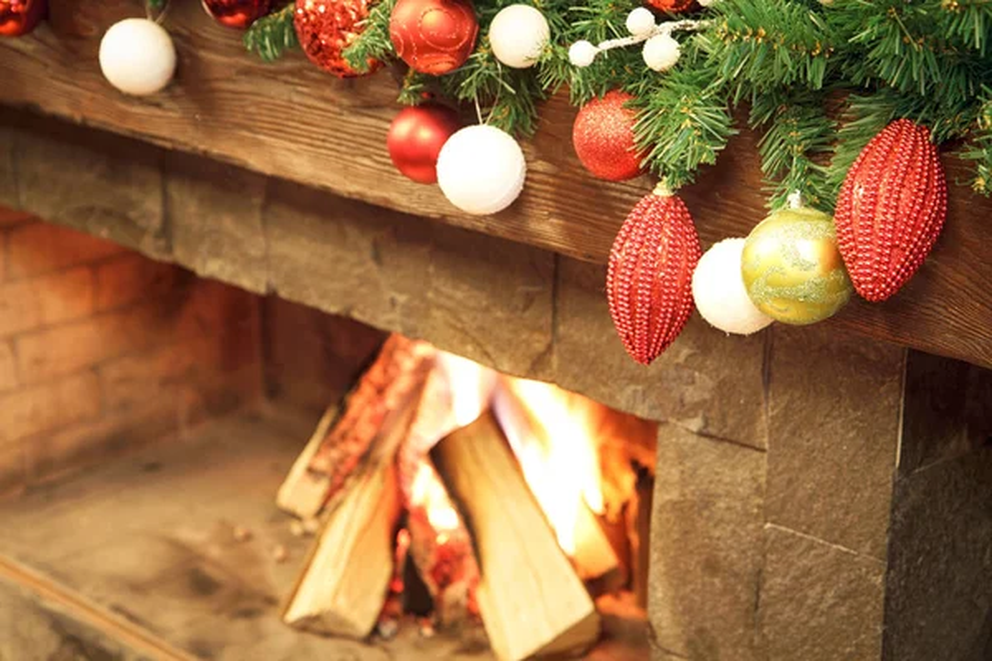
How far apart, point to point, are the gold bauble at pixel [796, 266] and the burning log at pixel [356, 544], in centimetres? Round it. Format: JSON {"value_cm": 106}
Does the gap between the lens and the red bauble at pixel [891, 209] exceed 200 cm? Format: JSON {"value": false}
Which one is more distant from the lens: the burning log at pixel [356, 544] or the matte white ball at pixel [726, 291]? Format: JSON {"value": "burning log"}
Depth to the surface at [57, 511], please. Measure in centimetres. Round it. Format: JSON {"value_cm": 261}
